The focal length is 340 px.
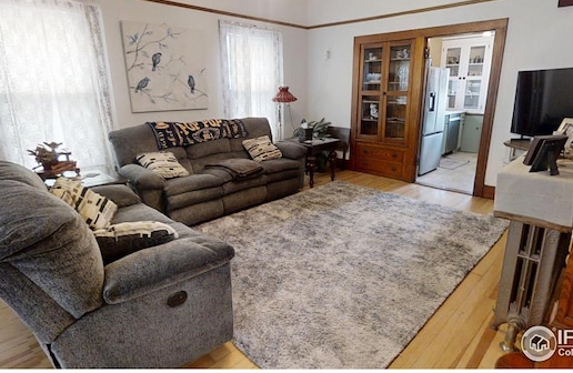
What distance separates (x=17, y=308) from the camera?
121 cm

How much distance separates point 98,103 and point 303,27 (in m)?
3.39

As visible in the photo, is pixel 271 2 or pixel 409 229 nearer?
pixel 409 229

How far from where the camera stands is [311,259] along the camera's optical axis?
2692 millimetres

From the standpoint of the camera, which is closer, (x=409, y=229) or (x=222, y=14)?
(x=409, y=229)

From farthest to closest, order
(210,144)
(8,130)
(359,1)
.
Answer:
(359,1), (210,144), (8,130)

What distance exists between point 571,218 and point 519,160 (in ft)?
1.62

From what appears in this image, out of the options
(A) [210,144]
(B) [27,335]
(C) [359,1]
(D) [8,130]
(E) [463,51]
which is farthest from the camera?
(E) [463,51]

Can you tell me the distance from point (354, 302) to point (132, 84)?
3.30m

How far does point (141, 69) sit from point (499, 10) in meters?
4.01

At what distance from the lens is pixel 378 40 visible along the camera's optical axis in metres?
4.80

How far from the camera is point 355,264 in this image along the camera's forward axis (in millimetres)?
2583

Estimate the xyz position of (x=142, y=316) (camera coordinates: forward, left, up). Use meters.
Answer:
(1.46, 0.61, -0.56)

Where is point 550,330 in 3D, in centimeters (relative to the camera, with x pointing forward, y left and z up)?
(136, -113, -61)

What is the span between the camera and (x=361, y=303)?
6.93ft

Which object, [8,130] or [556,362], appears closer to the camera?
[556,362]

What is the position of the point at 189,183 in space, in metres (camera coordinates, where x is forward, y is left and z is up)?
(3.32, 0.94, 0.02)

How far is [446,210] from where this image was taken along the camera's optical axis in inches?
145

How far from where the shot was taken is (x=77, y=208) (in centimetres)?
195

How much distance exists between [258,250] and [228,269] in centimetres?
120

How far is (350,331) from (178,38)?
12.3 ft

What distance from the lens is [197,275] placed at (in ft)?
5.15

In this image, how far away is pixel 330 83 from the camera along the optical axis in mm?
5555
